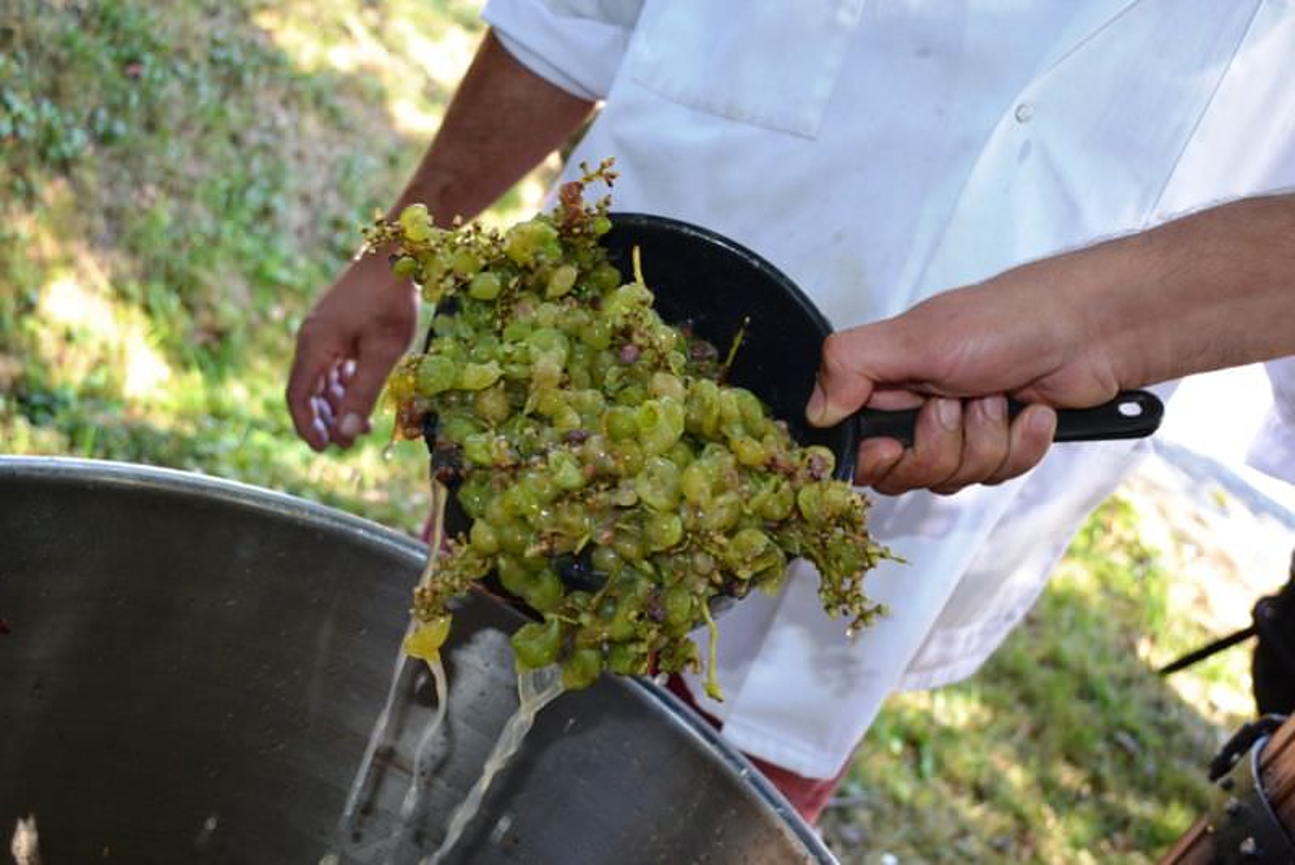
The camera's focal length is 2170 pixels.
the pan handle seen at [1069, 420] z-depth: 1.20 m
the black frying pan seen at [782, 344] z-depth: 1.22 m
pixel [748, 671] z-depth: 1.50 m
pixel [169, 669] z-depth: 1.20 m
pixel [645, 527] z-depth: 1.06 m
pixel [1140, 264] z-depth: 1.20 m
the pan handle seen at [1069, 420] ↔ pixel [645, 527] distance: 0.28 m
